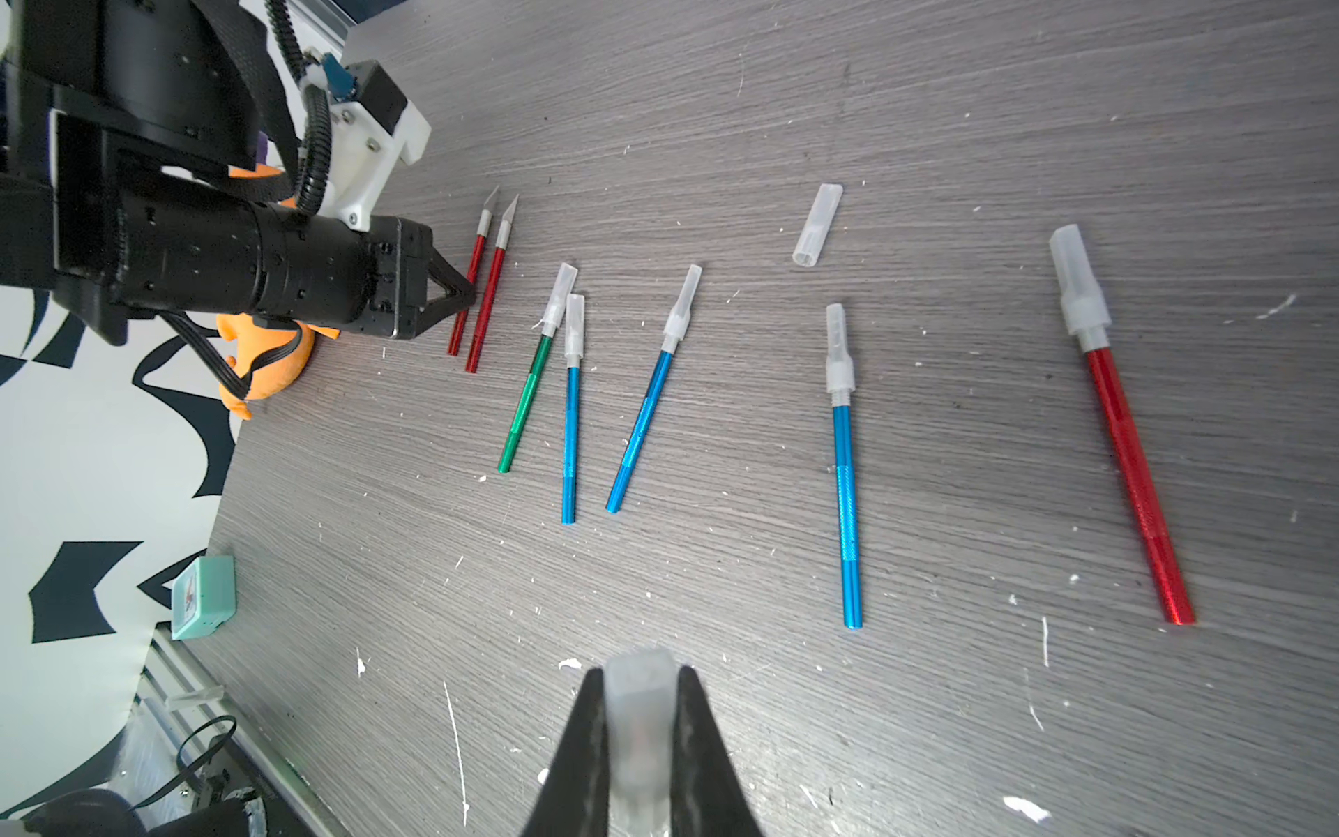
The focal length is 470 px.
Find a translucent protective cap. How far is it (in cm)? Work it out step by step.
Location: (830, 193)
Edge pixels: (802, 265), (833, 183)
Span in pixels = sqrt((833 - 802)^2 + (265 - 183)^2) = 88 px
Actual span: about 4.5 cm
Depth = focal length * actual span / span in pixels = 470 * 4.5 / 88 = 24.0 cm
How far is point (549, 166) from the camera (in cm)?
37.1
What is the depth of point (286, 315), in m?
0.252
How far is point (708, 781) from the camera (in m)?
0.066
